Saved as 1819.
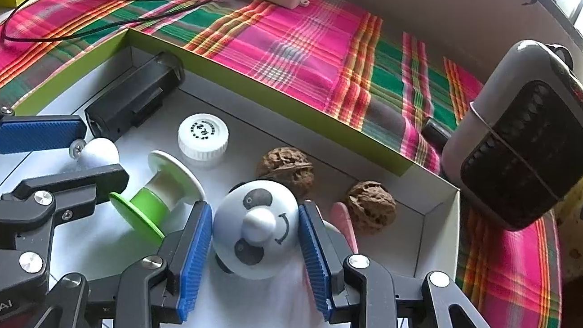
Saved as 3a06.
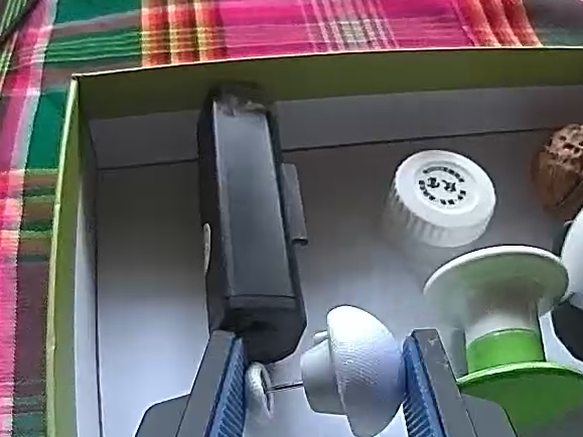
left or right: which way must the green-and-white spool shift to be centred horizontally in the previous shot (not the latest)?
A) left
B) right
B
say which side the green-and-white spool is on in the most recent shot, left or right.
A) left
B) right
B
